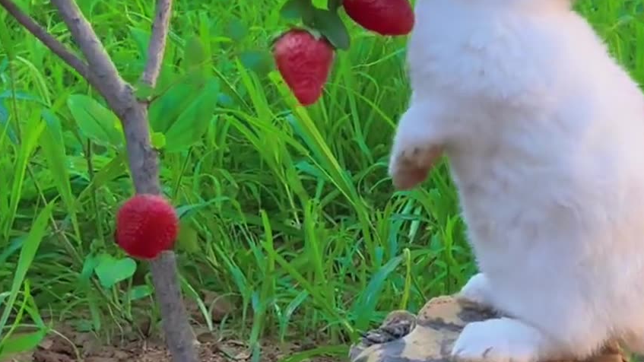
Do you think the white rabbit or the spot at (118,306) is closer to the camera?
The white rabbit

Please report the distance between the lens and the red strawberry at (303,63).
30.7 inches

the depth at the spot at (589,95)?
31.4 inches

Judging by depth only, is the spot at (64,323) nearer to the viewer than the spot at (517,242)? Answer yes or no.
No

